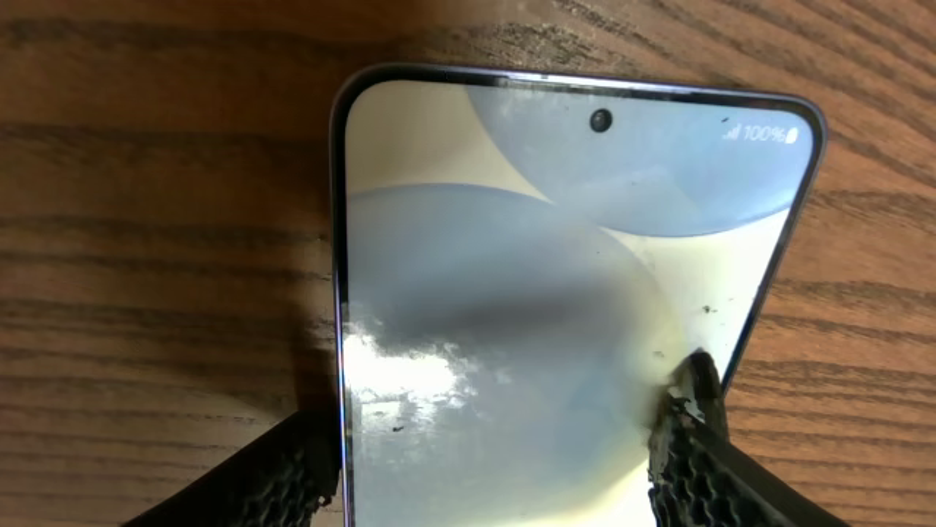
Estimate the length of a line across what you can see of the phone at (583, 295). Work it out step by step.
Real size ≈ 8.2 cm
Edges: (337, 295), (764, 295)
Apparent size = 764 − 337 = 427 px
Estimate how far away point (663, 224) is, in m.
0.082
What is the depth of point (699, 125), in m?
0.076
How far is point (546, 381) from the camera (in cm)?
9.3
